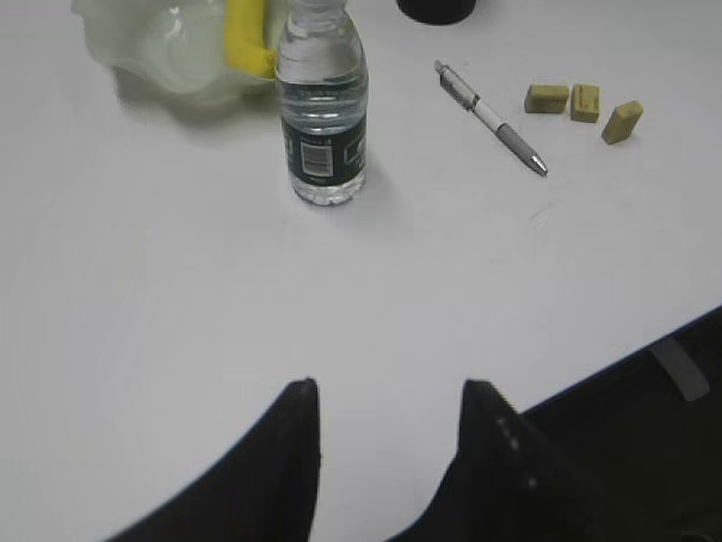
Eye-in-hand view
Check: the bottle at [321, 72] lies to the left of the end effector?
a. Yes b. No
a
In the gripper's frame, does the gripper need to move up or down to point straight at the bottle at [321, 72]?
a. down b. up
b
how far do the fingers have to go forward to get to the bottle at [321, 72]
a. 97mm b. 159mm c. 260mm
c
